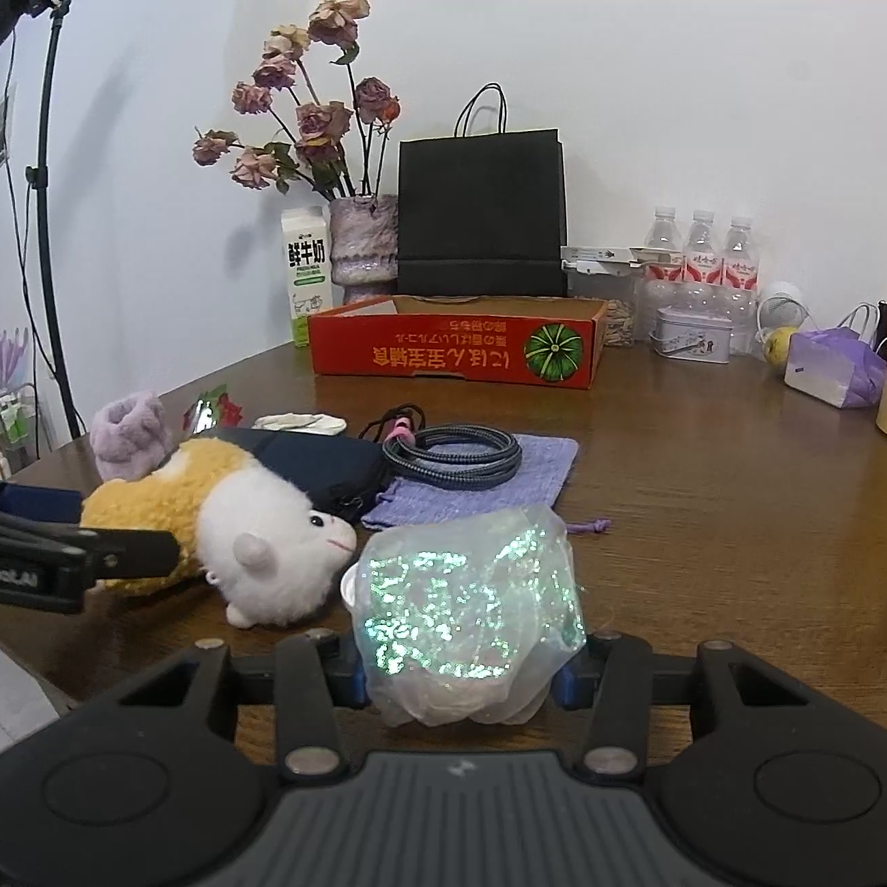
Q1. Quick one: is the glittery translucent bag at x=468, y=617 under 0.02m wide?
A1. no

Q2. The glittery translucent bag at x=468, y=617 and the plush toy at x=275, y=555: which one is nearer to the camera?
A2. the glittery translucent bag

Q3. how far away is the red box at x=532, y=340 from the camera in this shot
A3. 0.488m

